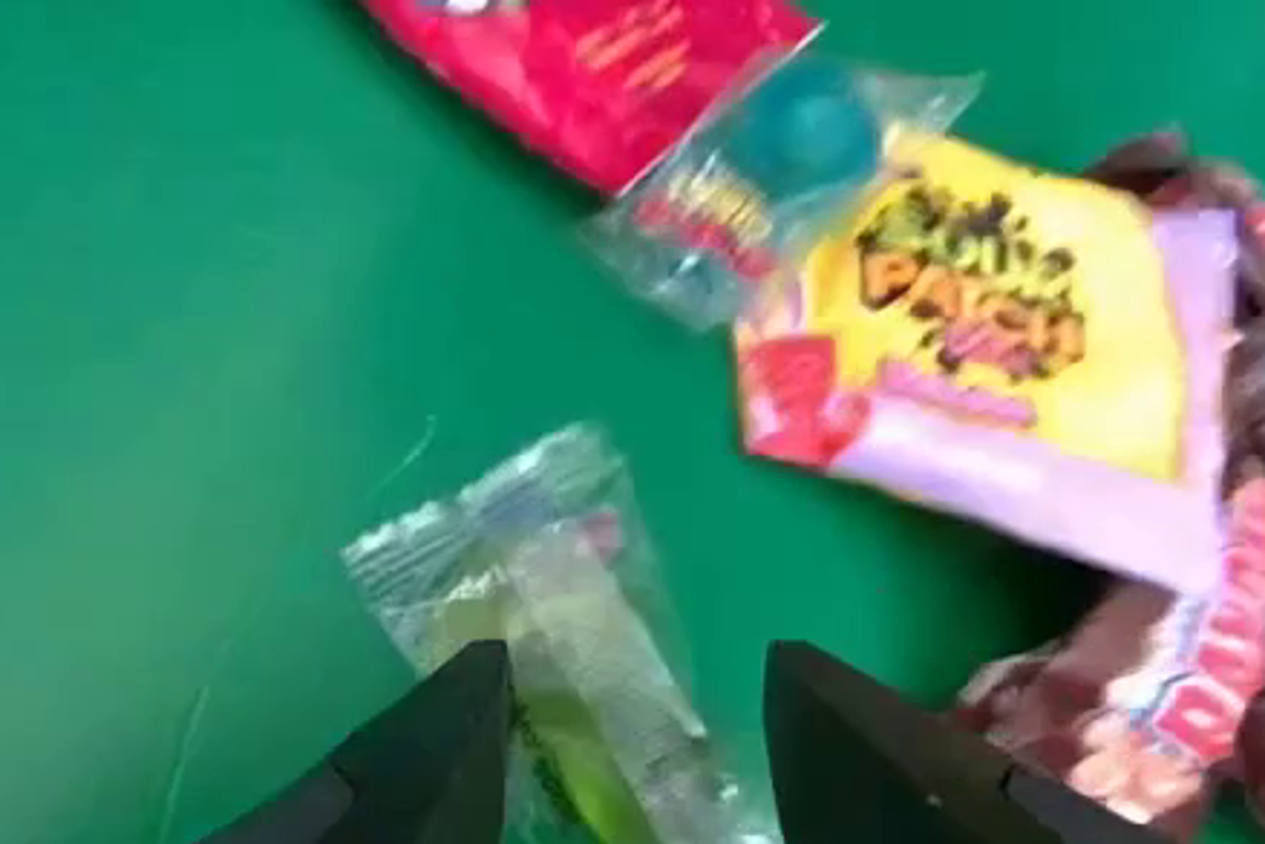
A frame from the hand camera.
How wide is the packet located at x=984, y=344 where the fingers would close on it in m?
about 0.076 m
